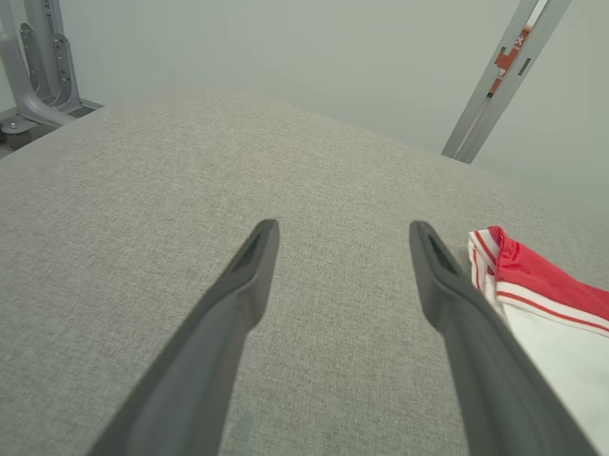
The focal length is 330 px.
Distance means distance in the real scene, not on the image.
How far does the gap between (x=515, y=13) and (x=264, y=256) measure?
739 millimetres

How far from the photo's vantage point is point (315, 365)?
0.20 m

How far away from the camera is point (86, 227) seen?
0.24 metres

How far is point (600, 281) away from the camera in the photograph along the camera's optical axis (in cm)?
29.5

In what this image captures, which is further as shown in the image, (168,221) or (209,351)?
(168,221)

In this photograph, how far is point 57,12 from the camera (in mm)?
754

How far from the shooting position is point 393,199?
322 millimetres

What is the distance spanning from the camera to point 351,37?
0.65m

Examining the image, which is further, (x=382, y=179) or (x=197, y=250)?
(x=382, y=179)

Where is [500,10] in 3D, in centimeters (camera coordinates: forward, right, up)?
(55.3, 36.8, 41.2)

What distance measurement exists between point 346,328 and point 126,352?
12.8cm

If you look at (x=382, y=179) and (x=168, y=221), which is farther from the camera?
(x=382, y=179)

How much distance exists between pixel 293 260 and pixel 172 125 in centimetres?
21.7

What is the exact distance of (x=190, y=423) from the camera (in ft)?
0.19

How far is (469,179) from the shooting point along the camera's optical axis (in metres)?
0.40

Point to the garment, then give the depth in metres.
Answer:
(573,316), 0.228 metres

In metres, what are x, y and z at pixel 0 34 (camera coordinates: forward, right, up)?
(0.678, -0.640, 0.406)

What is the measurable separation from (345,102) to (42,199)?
62.4 cm
